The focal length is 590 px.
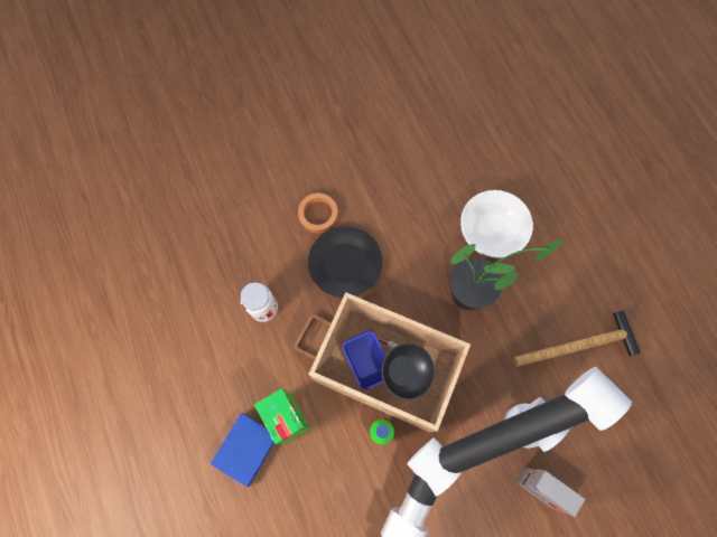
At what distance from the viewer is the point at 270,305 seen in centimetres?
139.8

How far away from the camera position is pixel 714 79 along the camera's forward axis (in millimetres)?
1661

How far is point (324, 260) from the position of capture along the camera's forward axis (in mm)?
1524

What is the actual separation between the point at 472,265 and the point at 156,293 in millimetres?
801

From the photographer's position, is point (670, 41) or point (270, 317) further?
point (670, 41)

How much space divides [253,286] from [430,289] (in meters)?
0.449

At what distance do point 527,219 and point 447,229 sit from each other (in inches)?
7.99

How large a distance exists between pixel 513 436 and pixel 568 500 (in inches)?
9.05

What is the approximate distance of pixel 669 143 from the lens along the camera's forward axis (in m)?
1.607

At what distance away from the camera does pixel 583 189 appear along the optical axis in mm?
1573

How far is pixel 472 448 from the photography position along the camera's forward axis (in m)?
1.135

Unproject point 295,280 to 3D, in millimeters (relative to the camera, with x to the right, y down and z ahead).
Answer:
(-163, 30, 1515)

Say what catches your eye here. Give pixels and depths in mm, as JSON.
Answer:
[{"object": "box", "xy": [281, 416], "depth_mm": 1269}, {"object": "hammer", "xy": [586, 344], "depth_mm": 1431}, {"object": "bowl", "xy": [408, 370], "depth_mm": 1327}, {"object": "jar", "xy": [259, 301], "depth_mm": 1363}]

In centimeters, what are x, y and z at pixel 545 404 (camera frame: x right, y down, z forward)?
(34.8, 25.4, 109.5)

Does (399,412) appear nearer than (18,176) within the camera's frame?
Yes

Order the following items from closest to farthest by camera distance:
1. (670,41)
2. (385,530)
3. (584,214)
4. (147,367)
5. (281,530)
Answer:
1. (385,530)
2. (281,530)
3. (147,367)
4. (584,214)
5. (670,41)

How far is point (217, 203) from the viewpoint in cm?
157.9

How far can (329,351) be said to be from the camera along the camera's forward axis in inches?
55.35
